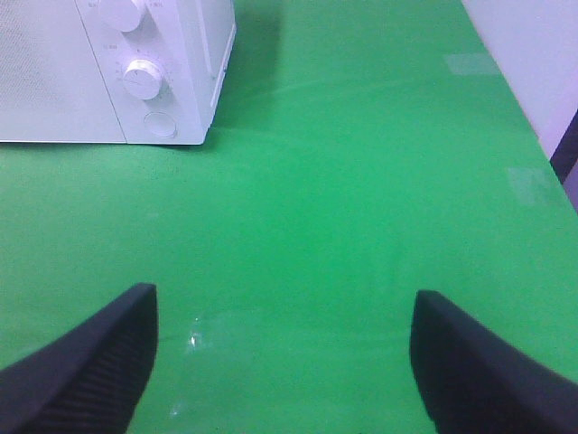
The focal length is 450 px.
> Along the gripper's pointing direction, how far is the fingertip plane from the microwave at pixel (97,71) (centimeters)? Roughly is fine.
~38 centimeters
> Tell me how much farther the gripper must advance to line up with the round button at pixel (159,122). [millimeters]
~403 millimeters
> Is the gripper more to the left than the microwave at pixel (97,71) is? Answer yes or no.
no
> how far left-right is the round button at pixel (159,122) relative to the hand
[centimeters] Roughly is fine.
left: 14 centimeters
